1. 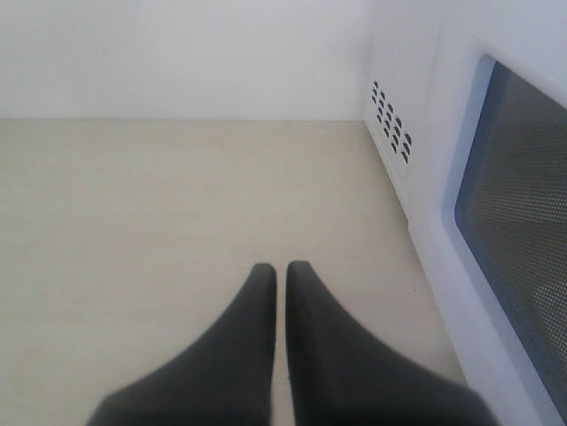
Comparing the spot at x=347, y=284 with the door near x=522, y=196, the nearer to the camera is the door near x=522, y=196.
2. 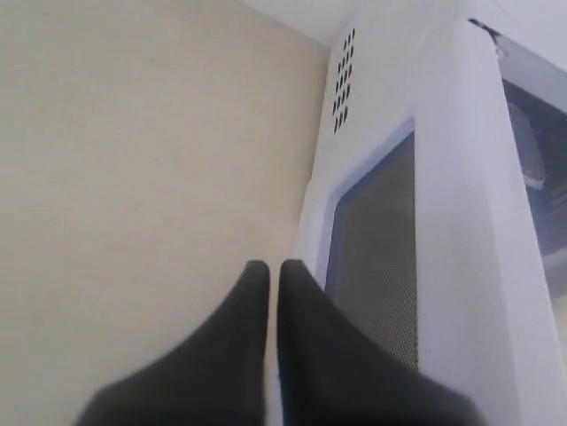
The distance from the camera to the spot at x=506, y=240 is 19.4 cm.
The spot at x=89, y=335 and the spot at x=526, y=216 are 30.6 cm apart.
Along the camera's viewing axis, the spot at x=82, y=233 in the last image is 37.3 cm out.
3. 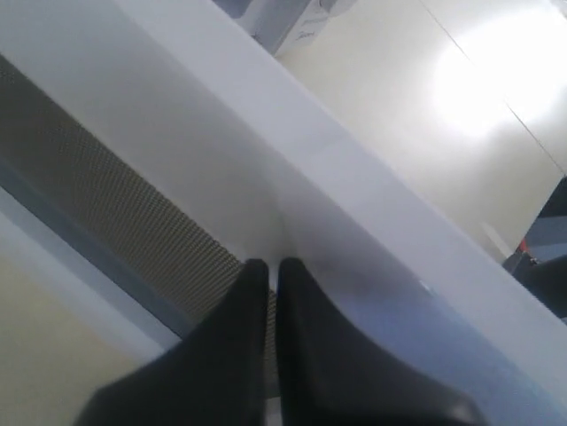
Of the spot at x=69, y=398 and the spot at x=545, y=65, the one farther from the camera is the spot at x=545, y=65.
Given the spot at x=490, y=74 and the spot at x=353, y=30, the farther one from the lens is the spot at x=490, y=74.
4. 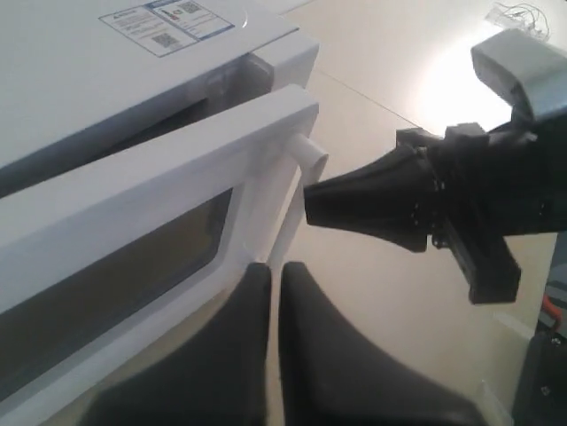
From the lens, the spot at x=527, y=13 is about 132.1 cm away.
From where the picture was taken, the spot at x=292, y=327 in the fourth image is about 8.8 cm away.
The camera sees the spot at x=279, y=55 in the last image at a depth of 35.2 cm.
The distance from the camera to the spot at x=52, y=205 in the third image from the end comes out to 37.6 cm.
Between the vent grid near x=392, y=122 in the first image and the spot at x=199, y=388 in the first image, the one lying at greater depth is the vent grid near x=392, y=122 in the first image.
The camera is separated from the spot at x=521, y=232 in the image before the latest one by 59.2 cm.
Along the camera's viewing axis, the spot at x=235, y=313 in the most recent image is 8.7 cm out.
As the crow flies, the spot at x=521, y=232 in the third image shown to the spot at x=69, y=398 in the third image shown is 55.9 cm.
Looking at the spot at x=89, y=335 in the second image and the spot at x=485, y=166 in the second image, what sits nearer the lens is the spot at x=485, y=166 in the second image.
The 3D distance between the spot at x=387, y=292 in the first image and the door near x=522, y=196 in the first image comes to 15.4 cm.
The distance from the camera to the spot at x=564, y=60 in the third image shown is 100.4 cm.
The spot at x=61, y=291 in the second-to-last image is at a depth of 30.1 cm.
